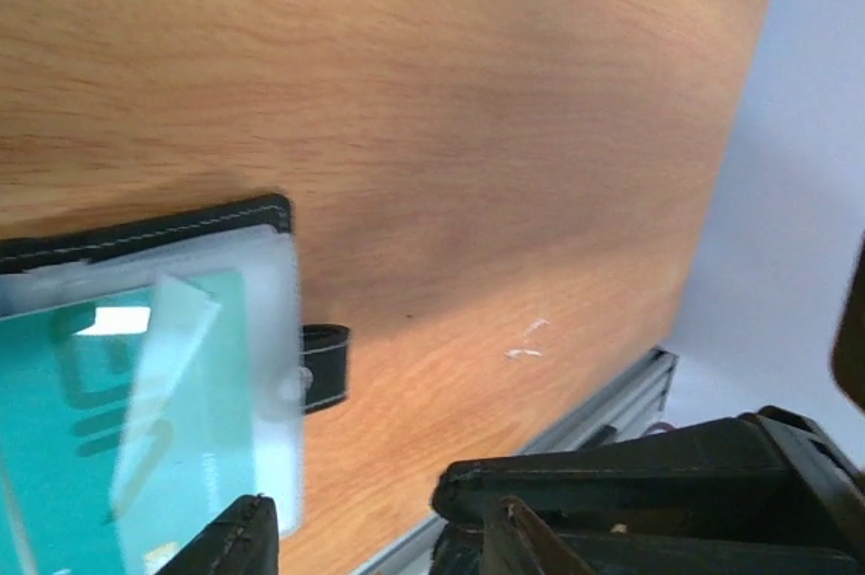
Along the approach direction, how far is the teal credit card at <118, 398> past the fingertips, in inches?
1.4
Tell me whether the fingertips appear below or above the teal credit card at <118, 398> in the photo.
below
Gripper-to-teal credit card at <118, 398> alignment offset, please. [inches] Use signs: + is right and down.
-2.2, -0.1
